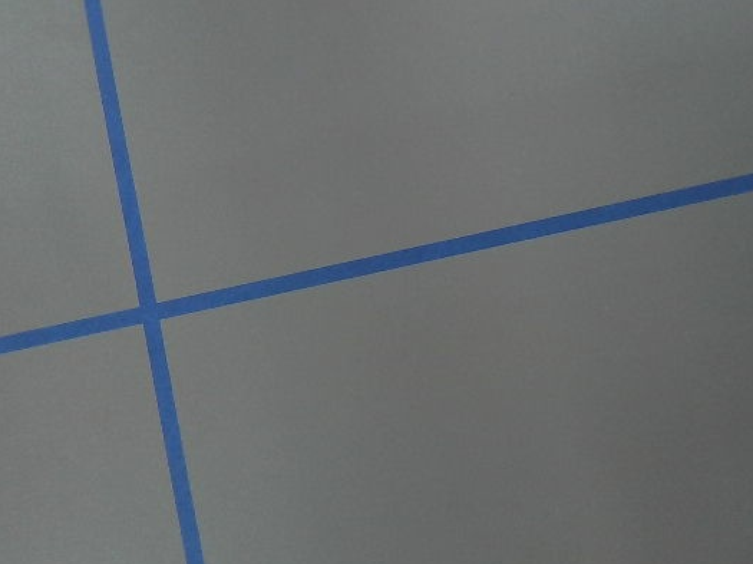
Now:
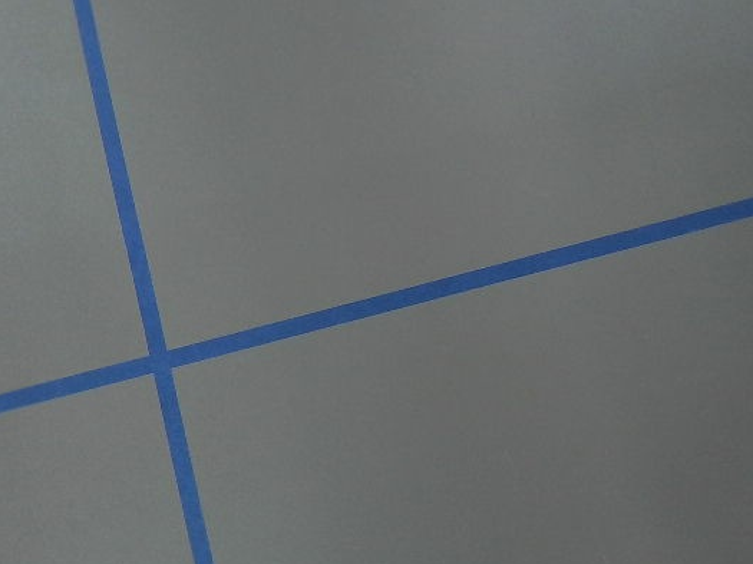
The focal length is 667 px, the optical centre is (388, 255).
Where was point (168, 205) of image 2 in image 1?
[162, 167]
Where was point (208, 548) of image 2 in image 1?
[188, 488]
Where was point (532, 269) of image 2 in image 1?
[503, 240]
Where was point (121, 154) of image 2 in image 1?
[119, 116]
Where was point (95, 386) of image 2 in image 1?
[88, 333]
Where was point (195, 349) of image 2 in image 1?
[183, 303]
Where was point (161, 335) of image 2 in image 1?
[151, 288]
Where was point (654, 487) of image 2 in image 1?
[607, 449]
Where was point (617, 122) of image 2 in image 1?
[590, 104]
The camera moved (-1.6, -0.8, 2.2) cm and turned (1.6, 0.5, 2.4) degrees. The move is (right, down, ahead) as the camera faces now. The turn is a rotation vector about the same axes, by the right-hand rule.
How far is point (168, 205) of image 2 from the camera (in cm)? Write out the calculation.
Match in image 1: (162, 167)
Lens distortion: small
Corrected for the turn = (162, 167) rotated by (-1.6, -0.5, -2.4) degrees = (153, 195)
Disparity in x = 153 - 168 = -15 px
Pixels from centre = 153 - 388 = -235 px
Depth = (focal length * move right - pixels from centre * move ahead) / disparity = (667 * (-1.6) - (-235) * 2.2) / (-15) = (-1067.2 - (-517)) / (-15) = -550.2 / (-15) = 36.7 cm
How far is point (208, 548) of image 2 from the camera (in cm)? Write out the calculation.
Match in image 1: (188, 488)
Lens distortion: small
Corrected for the turn = (188, 488) rotated by (-1.6, -0.5, -2.4) degrees = (190, 518)
Disparity in y = 518 - 548 = -30 px
Pixels from centre = 518 - 255 = 263 px
Depth = (focal length * move down - pixels from centre * move ahead) / disparity = (667 * (-0.8) - 263 * 2.2) / (-30) = (-533.6 - 578.6) / (-30) = -1112.2 / (-30) = 37.1 cm
